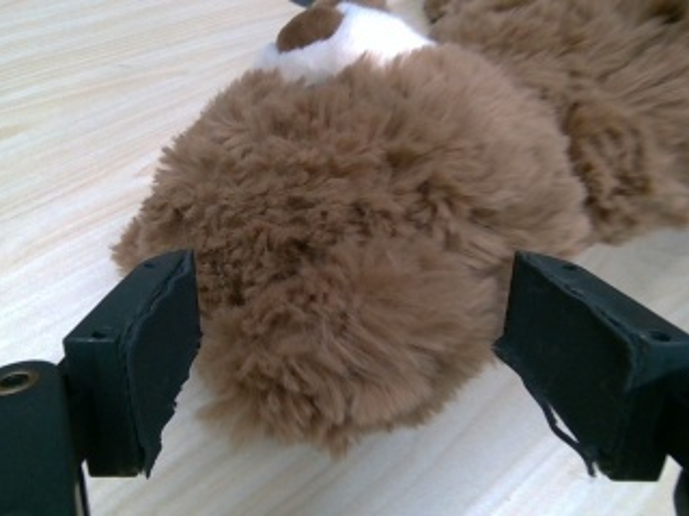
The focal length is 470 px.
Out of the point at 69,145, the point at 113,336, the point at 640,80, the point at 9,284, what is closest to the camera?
the point at 113,336

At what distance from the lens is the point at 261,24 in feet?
0.946

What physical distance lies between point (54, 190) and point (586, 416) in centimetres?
22.6

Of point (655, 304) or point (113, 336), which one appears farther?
point (655, 304)

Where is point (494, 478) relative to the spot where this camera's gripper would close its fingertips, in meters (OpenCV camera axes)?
(0.056, 0.078, 0.071)

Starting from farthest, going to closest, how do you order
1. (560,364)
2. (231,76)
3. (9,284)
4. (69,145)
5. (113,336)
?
(231,76) > (69,145) > (9,284) > (560,364) > (113,336)

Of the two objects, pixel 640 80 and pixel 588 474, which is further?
pixel 588 474

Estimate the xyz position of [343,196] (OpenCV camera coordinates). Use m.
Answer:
(0.000, -0.014, 0.110)

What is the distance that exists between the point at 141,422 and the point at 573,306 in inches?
2.85

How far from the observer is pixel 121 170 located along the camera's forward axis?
22.0cm

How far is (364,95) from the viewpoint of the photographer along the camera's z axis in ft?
0.371

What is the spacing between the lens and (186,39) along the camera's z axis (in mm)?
271

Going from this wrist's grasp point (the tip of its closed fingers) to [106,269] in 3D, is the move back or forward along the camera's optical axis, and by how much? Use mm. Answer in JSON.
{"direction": "forward", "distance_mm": 82}

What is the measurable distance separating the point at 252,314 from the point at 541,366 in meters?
0.057

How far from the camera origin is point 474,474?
7.27 inches

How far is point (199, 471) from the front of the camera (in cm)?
16.6

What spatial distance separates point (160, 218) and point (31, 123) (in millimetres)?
173

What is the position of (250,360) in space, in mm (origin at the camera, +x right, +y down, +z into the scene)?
(-21, 23, 103)

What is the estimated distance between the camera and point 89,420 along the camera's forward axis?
0.065m

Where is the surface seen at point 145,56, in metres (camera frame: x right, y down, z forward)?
(-0.114, -0.115, 0.259)

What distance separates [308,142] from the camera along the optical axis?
111mm

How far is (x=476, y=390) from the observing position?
0.659ft

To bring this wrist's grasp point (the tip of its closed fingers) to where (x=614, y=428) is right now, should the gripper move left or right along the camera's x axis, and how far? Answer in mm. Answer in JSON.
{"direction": "right", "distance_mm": 39}

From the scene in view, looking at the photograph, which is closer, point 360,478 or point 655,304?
point 360,478

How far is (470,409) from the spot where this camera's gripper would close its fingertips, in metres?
0.111

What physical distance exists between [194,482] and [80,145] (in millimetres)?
168

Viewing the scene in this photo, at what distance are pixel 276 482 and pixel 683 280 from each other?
225 mm
